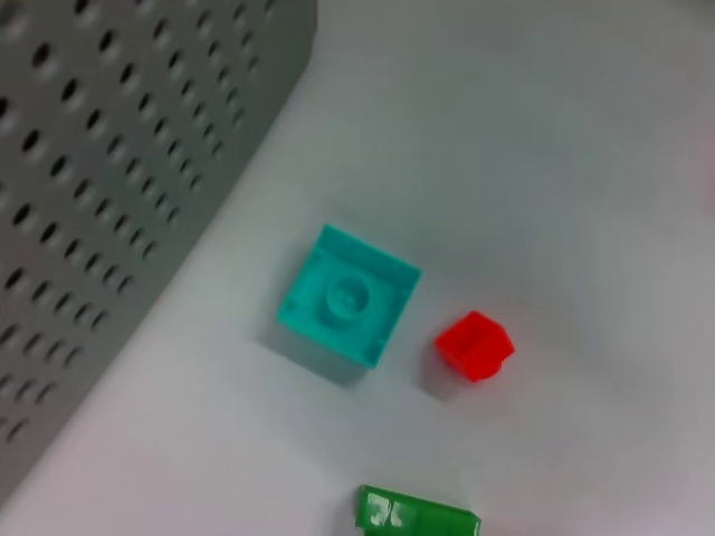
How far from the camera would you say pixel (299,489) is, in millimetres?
192 millimetres

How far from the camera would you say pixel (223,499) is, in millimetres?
191 millimetres

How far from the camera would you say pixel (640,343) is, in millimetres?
201 millimetres

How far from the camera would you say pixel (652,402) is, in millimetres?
197 millimetres

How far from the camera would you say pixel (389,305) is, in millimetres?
197 millimetres

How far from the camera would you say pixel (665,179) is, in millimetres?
212 millimetres

